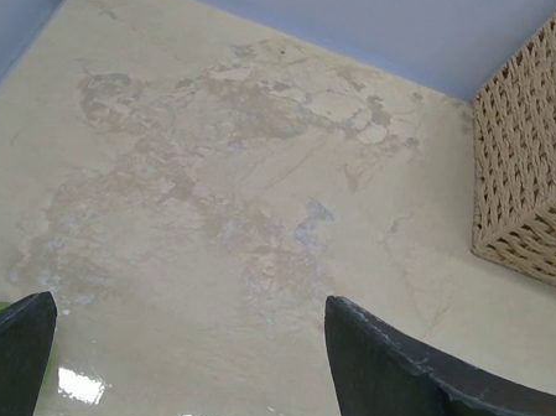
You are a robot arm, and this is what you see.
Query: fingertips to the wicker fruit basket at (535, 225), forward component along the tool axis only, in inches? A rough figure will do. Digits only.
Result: 8
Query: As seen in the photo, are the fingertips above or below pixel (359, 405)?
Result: above
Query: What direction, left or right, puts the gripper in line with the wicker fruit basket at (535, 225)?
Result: right
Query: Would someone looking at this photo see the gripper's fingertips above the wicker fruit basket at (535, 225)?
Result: no
